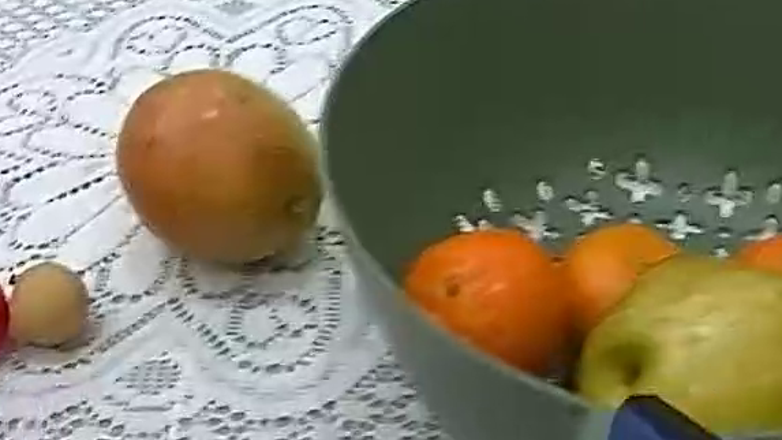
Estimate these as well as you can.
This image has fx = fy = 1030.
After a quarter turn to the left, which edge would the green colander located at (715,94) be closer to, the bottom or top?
Top
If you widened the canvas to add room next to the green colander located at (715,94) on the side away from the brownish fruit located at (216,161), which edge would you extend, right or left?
Right
